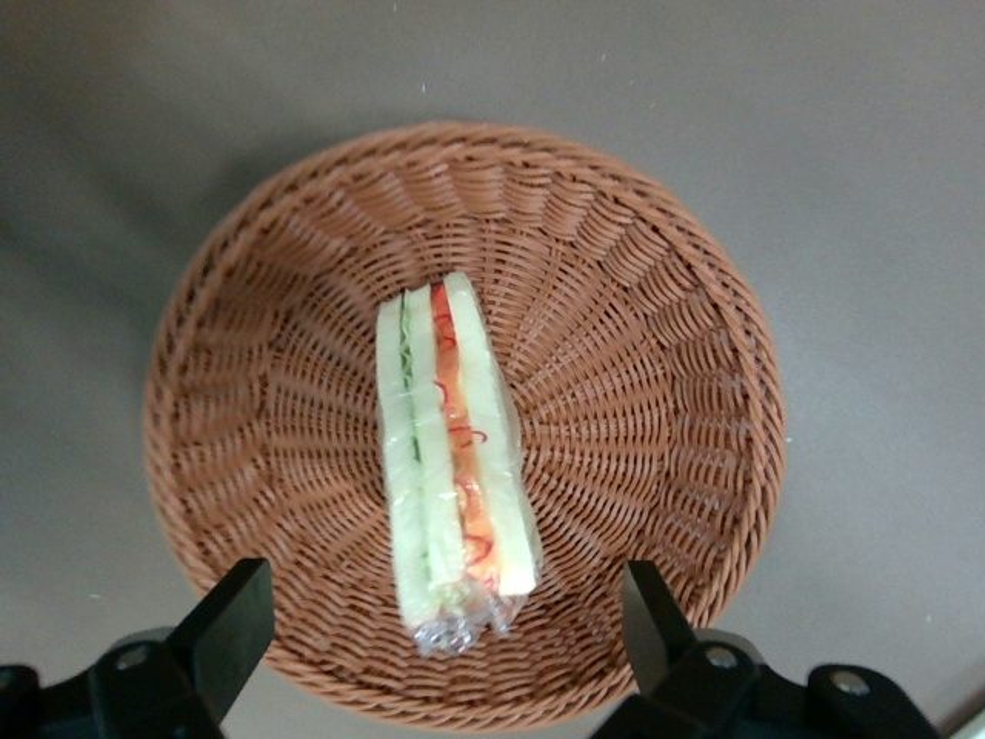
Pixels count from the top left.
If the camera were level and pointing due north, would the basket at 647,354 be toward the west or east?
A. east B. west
A
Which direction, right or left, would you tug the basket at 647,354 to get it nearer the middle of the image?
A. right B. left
B
